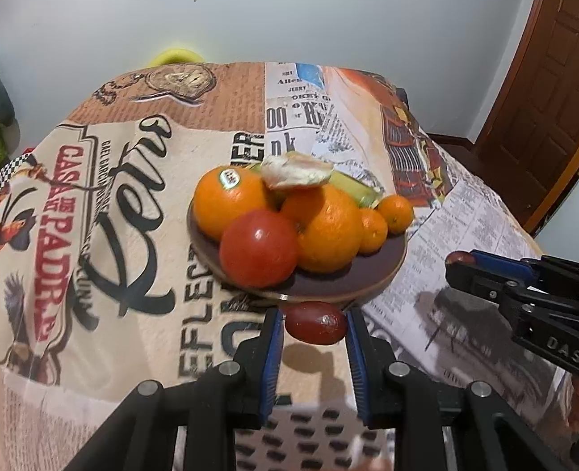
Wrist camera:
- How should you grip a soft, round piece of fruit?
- Gently, without squeezing hard.
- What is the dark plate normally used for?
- Holding or serving food.
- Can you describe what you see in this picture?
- A black gripper holds a small dark red, round item over a cloth with a lettered pattern, in front of a dark plate of red and orange fruit, while another gripper reaches in from the right.
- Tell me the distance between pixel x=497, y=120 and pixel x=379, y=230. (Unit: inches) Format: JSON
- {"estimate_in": 82.5}
